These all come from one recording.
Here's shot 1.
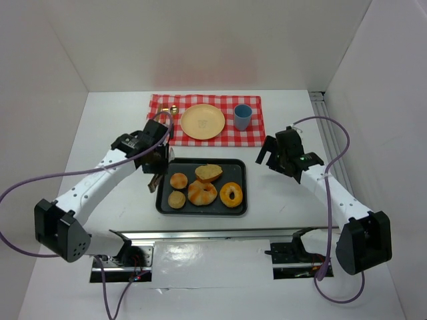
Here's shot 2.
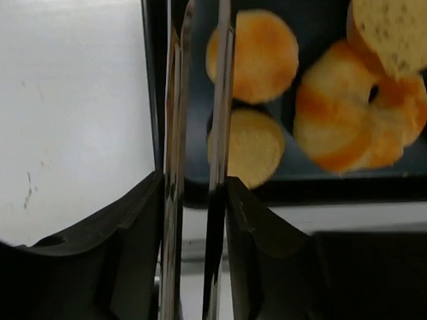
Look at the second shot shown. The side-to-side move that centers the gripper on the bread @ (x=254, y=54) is 38 mm to the right.
